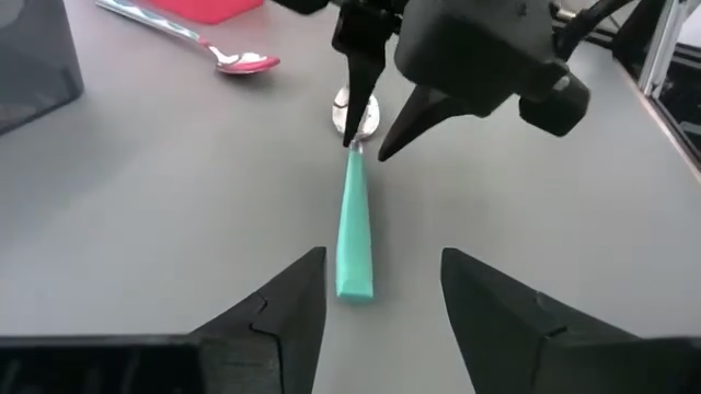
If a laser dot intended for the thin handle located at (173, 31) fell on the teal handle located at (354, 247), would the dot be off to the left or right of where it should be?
right
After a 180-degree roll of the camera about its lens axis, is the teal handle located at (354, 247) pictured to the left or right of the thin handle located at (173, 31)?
left
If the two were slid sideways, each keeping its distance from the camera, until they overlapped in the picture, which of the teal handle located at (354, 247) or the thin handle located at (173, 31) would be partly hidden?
the thin handle
